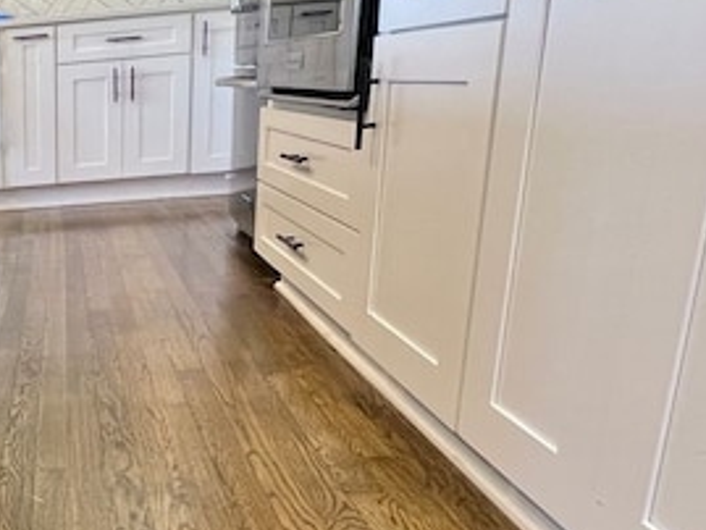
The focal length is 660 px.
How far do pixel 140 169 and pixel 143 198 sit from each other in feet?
0.84

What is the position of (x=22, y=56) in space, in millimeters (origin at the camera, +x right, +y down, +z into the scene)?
(-1613, -1026, 2872)

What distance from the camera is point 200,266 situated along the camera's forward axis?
234cm

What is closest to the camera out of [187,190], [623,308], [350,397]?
[623,308]

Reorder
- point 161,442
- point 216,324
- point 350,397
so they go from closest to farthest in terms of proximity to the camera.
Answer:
point 161,442
point 350,397
point 216,324

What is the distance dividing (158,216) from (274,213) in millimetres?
1236

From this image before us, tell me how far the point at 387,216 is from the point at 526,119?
43cm

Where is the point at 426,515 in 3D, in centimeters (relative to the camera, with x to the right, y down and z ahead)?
(9, 39, 116)

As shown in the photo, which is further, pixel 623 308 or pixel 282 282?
pixel 282 282

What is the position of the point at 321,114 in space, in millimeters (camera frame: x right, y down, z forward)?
(-96, -380, 1664)

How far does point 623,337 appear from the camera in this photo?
36.0 inches

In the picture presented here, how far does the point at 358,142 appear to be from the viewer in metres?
1.50

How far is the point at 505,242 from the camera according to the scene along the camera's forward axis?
110 cm

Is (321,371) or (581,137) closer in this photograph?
(581,137)

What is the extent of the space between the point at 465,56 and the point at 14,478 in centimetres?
104

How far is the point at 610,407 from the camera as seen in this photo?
937 millimetres

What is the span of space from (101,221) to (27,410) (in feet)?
5.94

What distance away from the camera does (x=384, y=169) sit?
1.41 m

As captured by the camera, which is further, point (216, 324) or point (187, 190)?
point (187, 190)

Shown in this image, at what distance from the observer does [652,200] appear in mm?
863

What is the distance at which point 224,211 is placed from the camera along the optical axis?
128 inches

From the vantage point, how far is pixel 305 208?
180 centimetres

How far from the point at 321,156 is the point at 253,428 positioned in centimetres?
70
